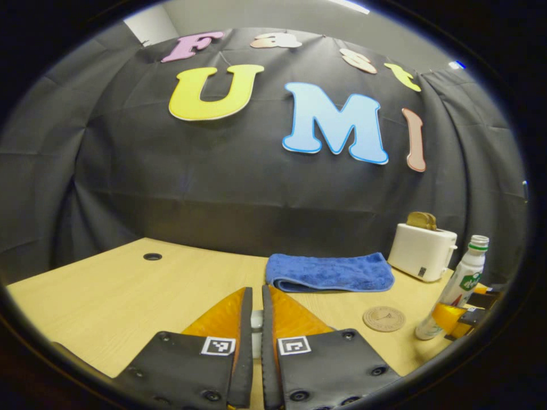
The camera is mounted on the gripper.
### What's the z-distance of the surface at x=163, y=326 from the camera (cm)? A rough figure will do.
19 cm

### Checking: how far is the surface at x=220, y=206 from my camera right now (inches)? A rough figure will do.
23 in

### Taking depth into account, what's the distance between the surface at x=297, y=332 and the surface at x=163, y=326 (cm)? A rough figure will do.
26 cm

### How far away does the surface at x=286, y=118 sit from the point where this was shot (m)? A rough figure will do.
0.57 m

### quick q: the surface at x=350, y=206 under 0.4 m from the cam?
No

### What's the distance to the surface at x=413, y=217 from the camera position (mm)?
488 mm

